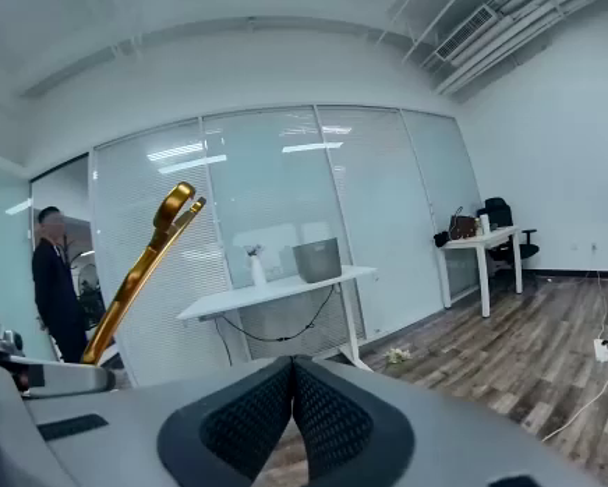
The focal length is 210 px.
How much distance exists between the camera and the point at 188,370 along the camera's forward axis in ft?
4.835

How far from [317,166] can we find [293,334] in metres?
1.529

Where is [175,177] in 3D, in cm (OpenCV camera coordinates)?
(-109.4, -56.7, 157.3)

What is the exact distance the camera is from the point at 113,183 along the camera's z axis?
4.651 feet

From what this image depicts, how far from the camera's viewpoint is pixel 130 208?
145.6cm

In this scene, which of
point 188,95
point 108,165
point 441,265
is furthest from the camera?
point 441,265

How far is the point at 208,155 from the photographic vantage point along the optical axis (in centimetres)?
165.5

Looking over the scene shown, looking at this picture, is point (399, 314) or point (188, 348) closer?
point (188, 348)

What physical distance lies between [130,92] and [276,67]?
1.532m

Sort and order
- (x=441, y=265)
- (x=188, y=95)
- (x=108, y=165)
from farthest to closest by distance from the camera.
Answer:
1. (x=441, y=265)
2. (x=188, y=95)
3. (x=108, y=165)

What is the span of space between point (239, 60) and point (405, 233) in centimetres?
254.3

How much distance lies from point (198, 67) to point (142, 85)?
59.3 cm

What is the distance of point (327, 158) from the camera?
1928 mm

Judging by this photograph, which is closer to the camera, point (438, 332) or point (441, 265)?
point (438, 332)

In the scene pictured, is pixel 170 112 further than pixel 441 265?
No

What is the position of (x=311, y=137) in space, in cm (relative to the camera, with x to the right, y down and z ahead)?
(7.9, -102.6, 191.0)

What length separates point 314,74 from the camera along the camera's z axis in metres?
1.976

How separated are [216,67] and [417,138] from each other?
2413 millimetres

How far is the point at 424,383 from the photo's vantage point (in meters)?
1.124

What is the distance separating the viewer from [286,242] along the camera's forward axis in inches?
69.72

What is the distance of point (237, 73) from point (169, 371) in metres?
2.904

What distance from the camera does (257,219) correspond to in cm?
172.3

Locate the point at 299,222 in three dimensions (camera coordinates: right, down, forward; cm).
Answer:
(-4.2, -18.2, 181.0)
